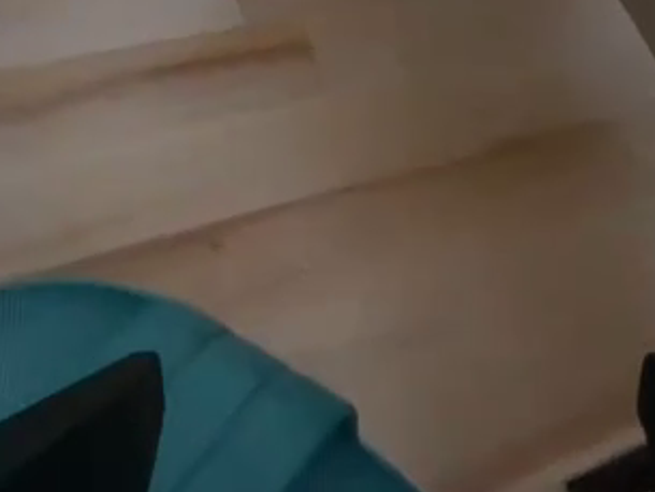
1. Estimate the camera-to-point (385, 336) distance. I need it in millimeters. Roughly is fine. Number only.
285
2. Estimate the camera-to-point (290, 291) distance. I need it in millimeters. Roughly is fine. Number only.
285
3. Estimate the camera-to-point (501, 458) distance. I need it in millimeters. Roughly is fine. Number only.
273
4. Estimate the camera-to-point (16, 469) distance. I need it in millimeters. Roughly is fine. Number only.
68
